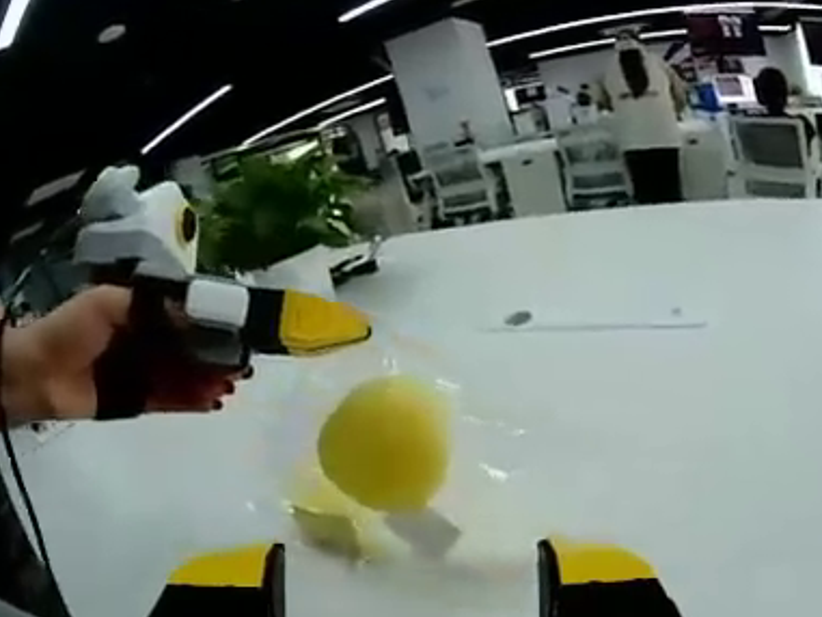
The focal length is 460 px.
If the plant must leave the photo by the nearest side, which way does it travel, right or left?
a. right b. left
b
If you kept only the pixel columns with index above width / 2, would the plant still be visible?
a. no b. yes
a
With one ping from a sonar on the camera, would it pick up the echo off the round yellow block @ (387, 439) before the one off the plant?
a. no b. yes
b
